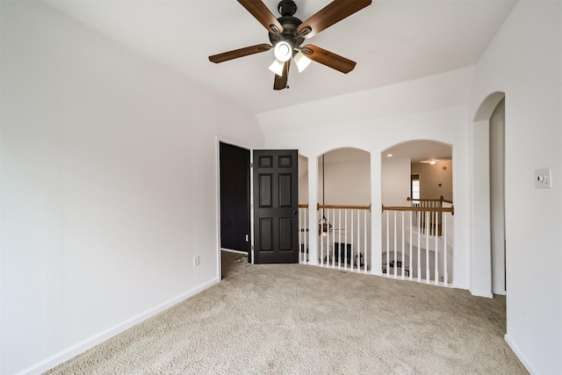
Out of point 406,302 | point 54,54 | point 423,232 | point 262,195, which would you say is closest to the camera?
point 54,54

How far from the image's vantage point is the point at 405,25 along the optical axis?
73.3 inches

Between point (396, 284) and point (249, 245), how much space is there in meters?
2.40

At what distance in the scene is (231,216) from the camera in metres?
4.98

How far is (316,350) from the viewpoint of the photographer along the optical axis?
5.90 ft

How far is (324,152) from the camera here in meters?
3.99

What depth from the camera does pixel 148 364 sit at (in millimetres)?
1670

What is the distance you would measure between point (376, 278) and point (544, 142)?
8.08ft

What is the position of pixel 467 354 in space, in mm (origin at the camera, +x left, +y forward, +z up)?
(-1459, 1748, -1304)

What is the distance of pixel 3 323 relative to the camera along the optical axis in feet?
4.73

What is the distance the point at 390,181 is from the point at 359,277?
5.15 m

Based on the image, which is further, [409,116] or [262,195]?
[262,195]

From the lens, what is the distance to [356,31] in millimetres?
1933

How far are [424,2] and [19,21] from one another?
2845 millimetres

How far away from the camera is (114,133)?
6.74 feet

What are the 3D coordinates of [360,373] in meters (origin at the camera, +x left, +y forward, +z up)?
(-0.56, 1.57, -1.31)

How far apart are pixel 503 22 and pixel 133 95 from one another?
132 inches

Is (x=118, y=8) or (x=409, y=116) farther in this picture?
(x=409, y=116)

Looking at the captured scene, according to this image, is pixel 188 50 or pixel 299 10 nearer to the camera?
pixel 299 10

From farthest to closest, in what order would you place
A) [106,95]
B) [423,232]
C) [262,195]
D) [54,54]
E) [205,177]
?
[423,232] → [262,195] → [205,177] → [106,95] → [54,54]

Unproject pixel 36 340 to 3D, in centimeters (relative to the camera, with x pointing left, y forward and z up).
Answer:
(173, 158, -108)

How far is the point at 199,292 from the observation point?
9.45 ft

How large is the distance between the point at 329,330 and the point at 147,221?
2.09 metres
